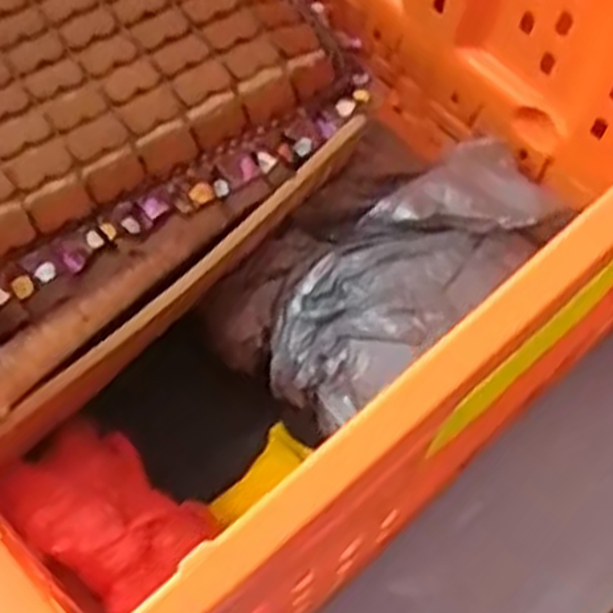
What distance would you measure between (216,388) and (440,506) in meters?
0.144

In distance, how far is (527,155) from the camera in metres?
0.636

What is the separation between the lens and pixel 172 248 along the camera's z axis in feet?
1.654

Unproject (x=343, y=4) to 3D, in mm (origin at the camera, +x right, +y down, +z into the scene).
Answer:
(23, -196, 673)

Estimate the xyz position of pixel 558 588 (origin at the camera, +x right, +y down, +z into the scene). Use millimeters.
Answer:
(137, 155, 565)

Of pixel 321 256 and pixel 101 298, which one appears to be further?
pixel 321 256

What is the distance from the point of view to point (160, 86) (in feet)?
1.629

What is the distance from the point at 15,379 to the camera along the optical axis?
18.14 inches

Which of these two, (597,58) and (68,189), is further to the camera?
(597,58)

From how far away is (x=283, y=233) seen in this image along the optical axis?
1.869 ft

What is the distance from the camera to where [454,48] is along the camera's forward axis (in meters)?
0.627

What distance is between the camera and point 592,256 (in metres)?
0.320

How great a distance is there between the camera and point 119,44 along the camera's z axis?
1.666 ft

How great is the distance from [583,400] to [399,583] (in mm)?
160

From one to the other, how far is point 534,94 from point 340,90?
0.132 meters

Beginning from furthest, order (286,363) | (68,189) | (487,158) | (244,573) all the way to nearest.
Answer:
(487,158) > (286,363) > (68,189) > (244,573)

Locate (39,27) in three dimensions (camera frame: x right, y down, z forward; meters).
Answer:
(-0.136, -0.142, 0.511)

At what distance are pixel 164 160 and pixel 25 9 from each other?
114 mm

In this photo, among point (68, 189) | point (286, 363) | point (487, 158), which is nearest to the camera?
point (68, 189)

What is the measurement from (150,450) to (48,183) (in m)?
0.174

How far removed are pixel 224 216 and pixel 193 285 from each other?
39 millimetres

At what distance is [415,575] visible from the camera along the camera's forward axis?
0.568 meters

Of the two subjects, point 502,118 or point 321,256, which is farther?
point 502,118
